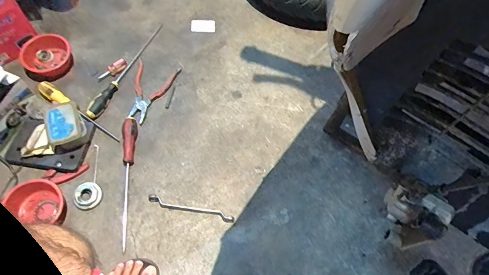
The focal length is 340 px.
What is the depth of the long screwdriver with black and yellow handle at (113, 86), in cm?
89.5
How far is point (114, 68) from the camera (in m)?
0.88
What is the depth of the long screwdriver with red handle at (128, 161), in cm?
77.4
